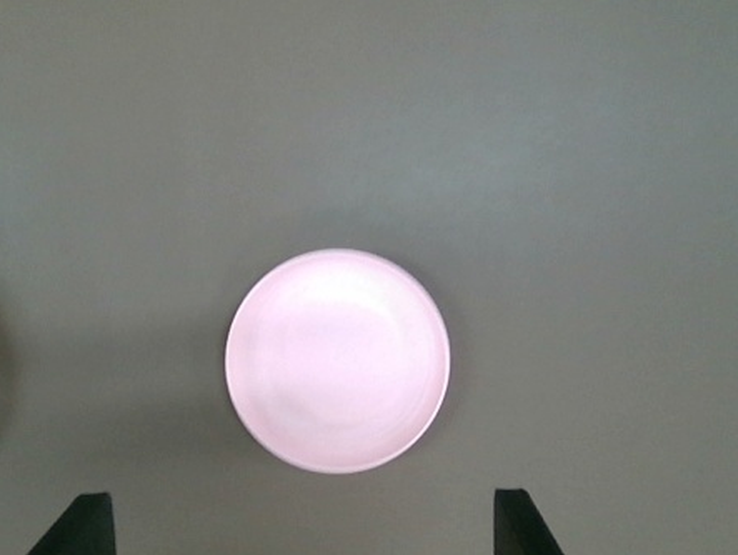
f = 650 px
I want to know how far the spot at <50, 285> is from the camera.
Roughly 0.583 meters.
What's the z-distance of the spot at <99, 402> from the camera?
Its depth is about 0.592 meters.
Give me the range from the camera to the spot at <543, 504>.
Depth: 0.605 meters.
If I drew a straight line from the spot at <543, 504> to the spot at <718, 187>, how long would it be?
approx 0.330 meters
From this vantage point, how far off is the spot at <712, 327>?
Estimated at 0.596 meters.
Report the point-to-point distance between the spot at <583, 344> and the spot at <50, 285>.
About 0.492 meters, straight-line.
